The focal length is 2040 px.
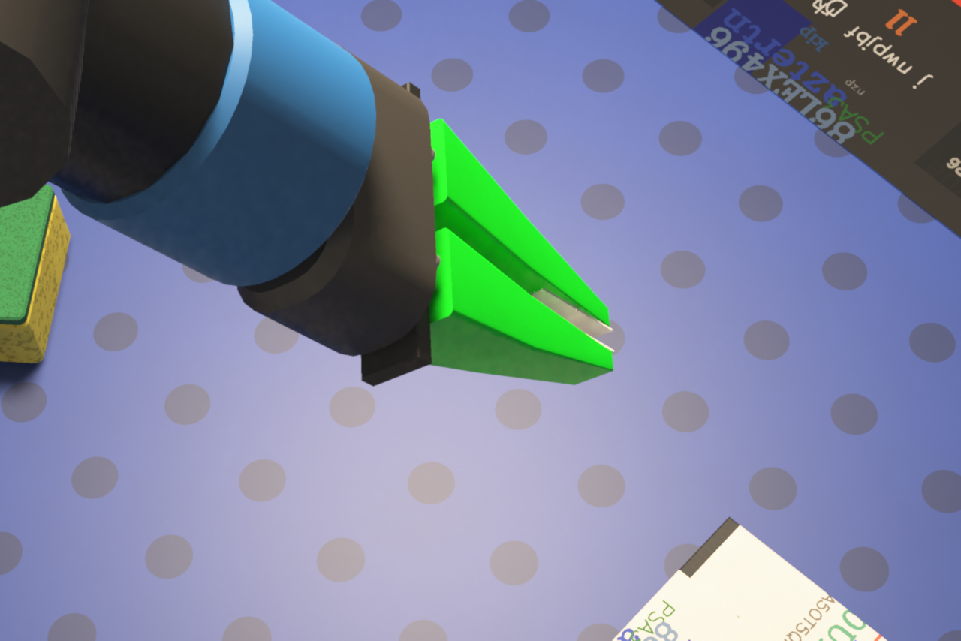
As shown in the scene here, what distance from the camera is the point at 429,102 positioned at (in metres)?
0.987

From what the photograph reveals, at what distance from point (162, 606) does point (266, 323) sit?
0.142 m

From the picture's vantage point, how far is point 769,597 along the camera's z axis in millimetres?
811

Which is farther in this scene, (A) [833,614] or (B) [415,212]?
(A) [833,614]

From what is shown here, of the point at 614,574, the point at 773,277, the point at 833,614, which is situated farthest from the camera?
the point at 773,277

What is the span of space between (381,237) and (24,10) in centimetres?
13.8

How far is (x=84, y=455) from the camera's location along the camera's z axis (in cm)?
89.5

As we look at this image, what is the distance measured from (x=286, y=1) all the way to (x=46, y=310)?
0.693ft

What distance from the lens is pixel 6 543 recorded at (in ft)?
2.871

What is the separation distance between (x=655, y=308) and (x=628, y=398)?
48mm

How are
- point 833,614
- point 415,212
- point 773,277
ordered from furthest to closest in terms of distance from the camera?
point 773,277 > point 833,614 > point 415,212

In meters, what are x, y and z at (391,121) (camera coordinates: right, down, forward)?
(-0.024, -0.053, 0.549)

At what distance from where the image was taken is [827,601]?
0.809 metres

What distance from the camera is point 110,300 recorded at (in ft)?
3.069

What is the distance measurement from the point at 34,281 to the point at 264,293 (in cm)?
39.9

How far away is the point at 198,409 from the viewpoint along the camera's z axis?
0.905 m

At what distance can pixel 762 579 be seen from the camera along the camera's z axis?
32.09 inches

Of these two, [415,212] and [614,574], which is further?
[614,574]

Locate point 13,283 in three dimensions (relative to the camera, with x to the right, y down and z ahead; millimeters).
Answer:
(-205, -16, 894)

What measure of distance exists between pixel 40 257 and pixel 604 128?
272 millimetres

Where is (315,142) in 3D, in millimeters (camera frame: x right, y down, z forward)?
(-40, -43, 498)

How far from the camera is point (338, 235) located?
0.517 m

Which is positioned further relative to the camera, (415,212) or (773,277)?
(773,277)
